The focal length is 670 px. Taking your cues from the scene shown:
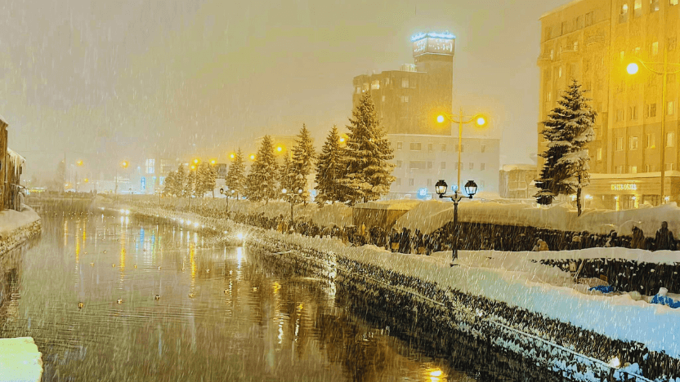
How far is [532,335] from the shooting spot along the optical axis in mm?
12875

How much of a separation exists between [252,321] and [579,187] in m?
21.0

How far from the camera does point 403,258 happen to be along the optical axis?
20.1m

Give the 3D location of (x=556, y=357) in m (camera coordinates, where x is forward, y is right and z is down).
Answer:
(12.05, 3.91, 3.01)

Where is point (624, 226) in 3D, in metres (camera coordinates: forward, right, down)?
(22.02, 9.41, 1.18)

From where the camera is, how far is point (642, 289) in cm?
1462

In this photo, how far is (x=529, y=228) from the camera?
87.5 ft

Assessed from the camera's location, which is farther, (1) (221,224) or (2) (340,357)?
(1) (221,224)

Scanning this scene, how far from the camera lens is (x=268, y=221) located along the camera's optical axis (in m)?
40.2

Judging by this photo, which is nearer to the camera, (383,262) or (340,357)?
(340,357)

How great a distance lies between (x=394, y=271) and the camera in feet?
67.1

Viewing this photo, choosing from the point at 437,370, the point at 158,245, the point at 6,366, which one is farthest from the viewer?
the point at 158,245

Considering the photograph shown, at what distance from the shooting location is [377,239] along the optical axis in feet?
88.2

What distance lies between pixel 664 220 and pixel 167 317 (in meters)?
15.1

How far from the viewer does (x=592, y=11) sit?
2459 inches

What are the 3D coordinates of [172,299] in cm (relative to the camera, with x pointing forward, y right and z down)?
(1812, -457, 295)

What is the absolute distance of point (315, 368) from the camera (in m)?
11.7

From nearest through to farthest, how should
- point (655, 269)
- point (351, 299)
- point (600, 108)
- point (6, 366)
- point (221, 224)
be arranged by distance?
point (6, 366) < point (655, 269) < point (351, 299) < point (221, 224) < point (600, 108)

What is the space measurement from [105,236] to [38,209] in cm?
4509

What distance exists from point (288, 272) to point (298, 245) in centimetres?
573

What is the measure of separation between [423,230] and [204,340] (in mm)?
21131

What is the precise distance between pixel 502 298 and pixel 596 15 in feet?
182

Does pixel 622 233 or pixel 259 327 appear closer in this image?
pixel 259 327
